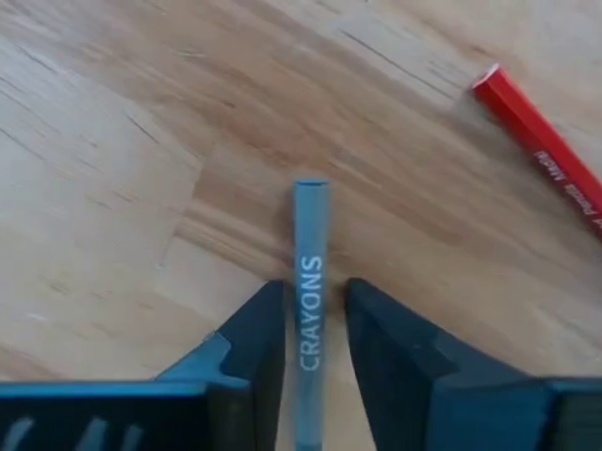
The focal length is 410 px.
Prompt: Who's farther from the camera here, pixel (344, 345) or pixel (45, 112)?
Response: pixel (344, 345)

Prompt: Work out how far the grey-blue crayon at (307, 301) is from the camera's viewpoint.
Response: 0.099 meters

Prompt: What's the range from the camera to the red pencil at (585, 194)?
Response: 0.098 meters

